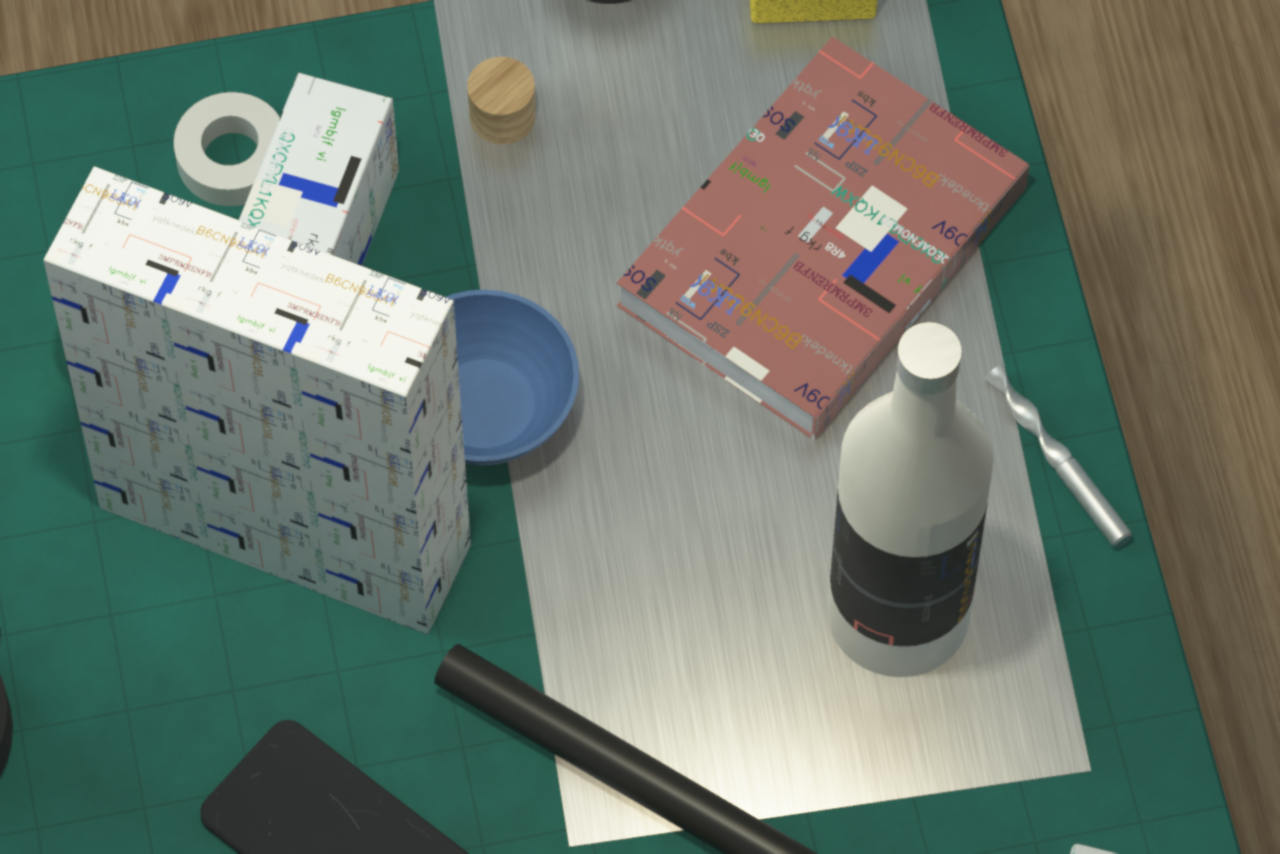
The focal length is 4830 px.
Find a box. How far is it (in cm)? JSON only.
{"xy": [264, 398], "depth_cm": 238.1}
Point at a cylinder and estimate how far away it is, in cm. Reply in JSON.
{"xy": [501, 100], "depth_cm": 267.1}
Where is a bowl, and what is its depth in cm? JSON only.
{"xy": [510, 374], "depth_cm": 262.6}
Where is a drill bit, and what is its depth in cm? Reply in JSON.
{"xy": [1063, 463], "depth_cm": 259.4}
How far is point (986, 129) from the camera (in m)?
2.701
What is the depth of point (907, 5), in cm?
273.7
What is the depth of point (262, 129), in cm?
267.9
